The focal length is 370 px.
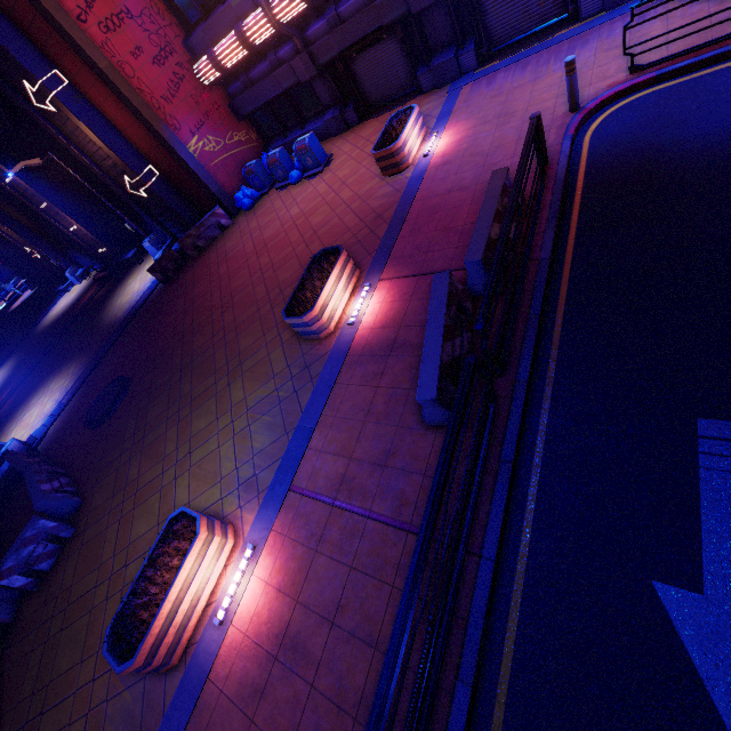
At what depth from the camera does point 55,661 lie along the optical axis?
715cm

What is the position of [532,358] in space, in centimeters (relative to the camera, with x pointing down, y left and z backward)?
(-11, -257, -561)

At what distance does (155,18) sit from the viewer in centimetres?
1402

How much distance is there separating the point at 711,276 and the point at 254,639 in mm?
8312

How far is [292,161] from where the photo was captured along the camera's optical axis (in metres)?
15.5

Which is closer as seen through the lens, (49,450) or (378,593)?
(378,593)

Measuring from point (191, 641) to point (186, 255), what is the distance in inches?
632

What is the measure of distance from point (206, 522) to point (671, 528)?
6407 millimetres

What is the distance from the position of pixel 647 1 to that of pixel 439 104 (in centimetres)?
628

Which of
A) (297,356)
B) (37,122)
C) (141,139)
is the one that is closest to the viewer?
(297,356)

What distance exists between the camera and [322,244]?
36.2 ft

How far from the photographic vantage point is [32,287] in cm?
3875

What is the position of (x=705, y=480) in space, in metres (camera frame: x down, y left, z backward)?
(1.25, -3.69, -3.97)

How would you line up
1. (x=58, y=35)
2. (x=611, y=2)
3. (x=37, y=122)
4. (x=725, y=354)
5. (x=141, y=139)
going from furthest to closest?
(x=37, y=122) > (x=141, y=139) > (x=58, y=35) > (x=611, y=2) > (x=725, y=354)

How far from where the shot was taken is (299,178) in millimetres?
14969

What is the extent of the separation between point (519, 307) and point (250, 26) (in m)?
14.6

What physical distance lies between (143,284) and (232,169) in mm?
7305

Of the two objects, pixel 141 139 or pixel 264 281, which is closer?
pixel 264 281

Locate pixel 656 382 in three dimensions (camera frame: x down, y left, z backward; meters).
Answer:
(0.21, -3.76, -4.72)

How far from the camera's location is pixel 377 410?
6.52 m

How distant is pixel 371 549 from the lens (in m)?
5.20

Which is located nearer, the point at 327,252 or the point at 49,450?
the point at 327,252

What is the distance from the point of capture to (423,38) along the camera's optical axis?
12422 mm
